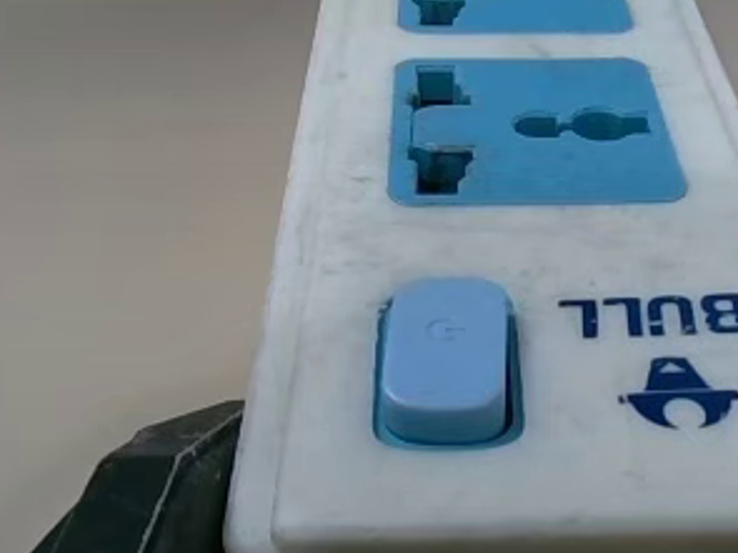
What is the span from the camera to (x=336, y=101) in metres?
0.12

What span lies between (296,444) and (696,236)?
0.04 meters

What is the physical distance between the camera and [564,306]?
0.285 feet

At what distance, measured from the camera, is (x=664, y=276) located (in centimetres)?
8.9

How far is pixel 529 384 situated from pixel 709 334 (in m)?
0.02

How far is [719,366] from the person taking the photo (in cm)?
8.0

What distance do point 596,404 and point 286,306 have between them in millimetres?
29

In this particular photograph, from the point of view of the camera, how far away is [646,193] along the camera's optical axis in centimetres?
9.9

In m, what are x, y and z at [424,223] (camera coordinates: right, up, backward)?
(0.006, 0.005, -0.098)

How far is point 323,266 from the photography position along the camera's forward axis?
0.09 m

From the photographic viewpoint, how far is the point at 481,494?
0.07 metres

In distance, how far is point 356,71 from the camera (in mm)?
122

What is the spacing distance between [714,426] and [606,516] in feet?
0.04

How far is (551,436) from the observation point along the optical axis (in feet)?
0.25

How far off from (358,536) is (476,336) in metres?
0.02

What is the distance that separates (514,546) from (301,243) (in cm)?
3.8

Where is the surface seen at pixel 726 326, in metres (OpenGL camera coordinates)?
(0.031, -0.004, -0.083)

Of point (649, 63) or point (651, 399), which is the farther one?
point (649, 63)

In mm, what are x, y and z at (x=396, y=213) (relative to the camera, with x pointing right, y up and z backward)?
(3, 6, -100)
